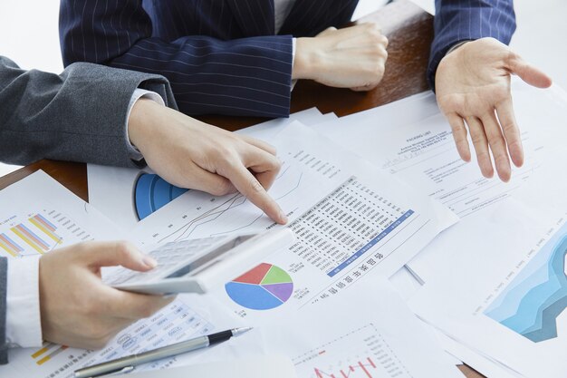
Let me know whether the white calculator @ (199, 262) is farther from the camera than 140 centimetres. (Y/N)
N.
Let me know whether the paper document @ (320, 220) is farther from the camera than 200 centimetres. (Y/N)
N.
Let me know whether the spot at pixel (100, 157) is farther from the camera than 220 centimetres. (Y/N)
N.
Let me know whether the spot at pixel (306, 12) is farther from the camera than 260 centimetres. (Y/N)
N.
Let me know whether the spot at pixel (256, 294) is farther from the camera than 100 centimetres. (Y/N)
N.
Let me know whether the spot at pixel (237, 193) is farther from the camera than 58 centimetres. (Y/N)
Y.
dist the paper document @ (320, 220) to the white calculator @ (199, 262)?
Close to 22.7 centimetres.
